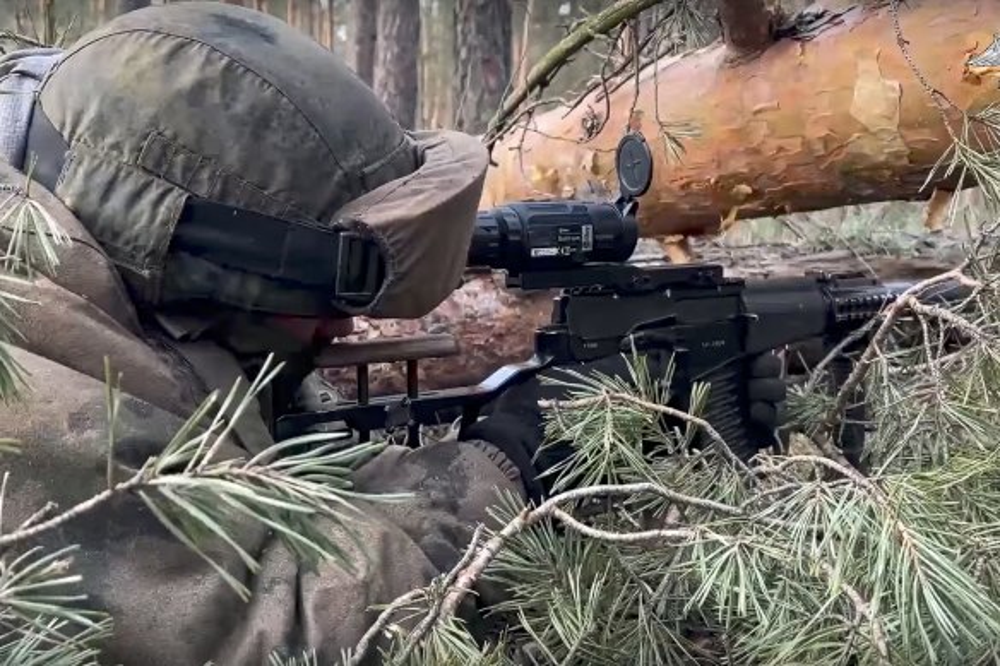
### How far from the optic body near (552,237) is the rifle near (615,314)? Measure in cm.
10.4

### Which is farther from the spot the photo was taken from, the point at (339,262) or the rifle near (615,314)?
rifle near (615,314)

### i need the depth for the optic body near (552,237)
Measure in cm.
186.4

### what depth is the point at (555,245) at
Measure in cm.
186.6

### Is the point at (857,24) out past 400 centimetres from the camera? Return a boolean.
False

